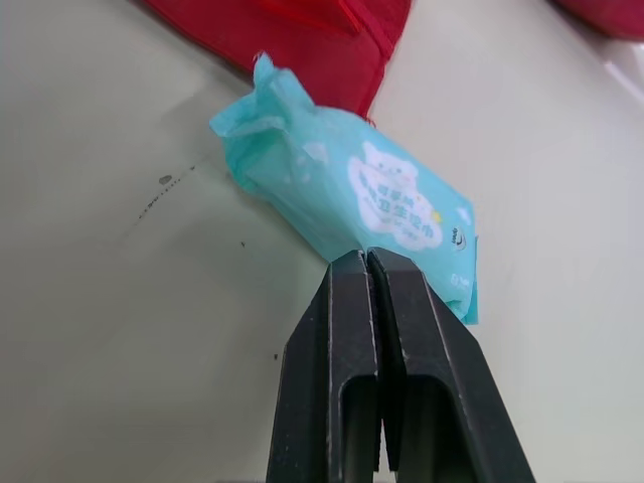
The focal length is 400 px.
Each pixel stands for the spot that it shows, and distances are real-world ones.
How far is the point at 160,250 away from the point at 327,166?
0.049 metres

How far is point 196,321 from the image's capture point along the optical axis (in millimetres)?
95

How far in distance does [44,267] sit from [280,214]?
6.2 centimetres

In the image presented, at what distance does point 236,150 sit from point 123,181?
3.1cm

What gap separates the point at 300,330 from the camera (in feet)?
0.224

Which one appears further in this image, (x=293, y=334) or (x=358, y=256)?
(x=358, y=256)

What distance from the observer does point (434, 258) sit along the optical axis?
124 millimetres

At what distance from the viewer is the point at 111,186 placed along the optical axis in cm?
9.8

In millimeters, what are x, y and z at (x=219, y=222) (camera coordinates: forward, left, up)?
(109, 30, 6)

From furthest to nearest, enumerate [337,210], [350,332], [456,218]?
[456,218] > [337,210] > [350,332]

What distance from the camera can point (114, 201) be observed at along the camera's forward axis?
0.097m

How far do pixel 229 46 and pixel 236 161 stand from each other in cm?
4.9

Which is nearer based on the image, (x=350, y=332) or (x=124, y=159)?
(x=350, y=332)

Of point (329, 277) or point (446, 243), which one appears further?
point (446, 243)

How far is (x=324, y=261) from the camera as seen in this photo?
12.1cm

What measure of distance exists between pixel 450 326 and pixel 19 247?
90 millimetres

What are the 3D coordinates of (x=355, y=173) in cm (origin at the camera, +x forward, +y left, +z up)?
(11.5, -0.9, 2.1)

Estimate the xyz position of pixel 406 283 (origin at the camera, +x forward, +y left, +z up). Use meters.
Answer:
(0.072, -0.015, -0.007)

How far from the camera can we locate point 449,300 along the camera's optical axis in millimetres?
124

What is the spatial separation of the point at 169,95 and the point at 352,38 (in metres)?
0.079

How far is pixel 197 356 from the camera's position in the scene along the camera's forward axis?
0.092 meters

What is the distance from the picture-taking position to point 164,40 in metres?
0.125

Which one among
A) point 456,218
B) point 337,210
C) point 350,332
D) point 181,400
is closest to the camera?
point 350,332
